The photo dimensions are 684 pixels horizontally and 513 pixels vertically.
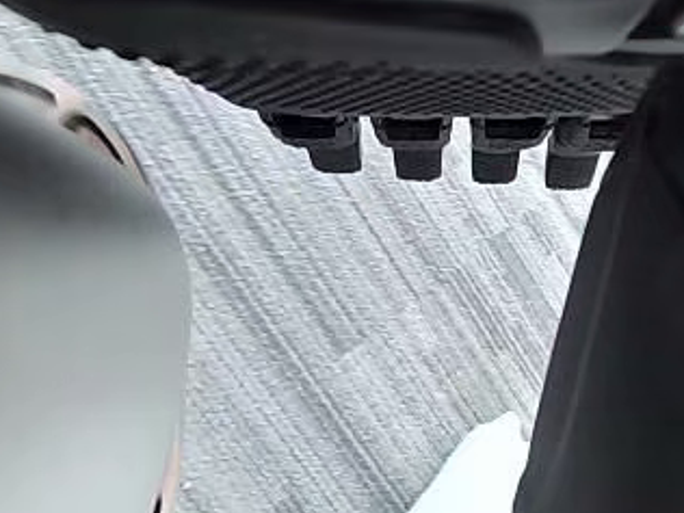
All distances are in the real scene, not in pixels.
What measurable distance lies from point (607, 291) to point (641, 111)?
0.058 feet

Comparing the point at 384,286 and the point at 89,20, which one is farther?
the point at 384,286

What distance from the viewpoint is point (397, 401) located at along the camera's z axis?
635mm

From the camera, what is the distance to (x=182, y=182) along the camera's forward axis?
589mm

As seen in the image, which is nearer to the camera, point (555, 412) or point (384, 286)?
point (555, 412)

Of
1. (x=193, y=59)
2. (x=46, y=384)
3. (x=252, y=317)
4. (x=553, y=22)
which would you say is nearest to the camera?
(x=553, y=22)

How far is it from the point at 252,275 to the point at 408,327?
15.9 cm

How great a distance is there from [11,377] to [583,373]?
119 mm

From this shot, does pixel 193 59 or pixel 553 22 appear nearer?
pixel 553 22

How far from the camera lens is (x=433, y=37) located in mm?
61

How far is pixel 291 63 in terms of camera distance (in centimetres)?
7.7

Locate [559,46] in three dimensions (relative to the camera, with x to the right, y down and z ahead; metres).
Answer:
(0.020, -0.020, 0.058)

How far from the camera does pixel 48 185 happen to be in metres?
0.158

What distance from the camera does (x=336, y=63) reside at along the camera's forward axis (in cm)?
7.5

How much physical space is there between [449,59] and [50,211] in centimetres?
11.5

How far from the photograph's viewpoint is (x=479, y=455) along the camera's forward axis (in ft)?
1.894

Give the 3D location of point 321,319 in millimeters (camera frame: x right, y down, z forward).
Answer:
(-18, 59, 618)

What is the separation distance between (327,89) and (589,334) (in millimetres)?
48

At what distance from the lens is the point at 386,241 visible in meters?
0.640

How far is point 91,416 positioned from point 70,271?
33 millimetres

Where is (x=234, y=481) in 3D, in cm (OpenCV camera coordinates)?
(-8.9, 19.4, 59.0)

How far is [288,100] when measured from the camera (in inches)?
3.68

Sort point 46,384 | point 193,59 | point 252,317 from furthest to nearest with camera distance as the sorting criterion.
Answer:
point 252,317
point 46,384
point 193,59
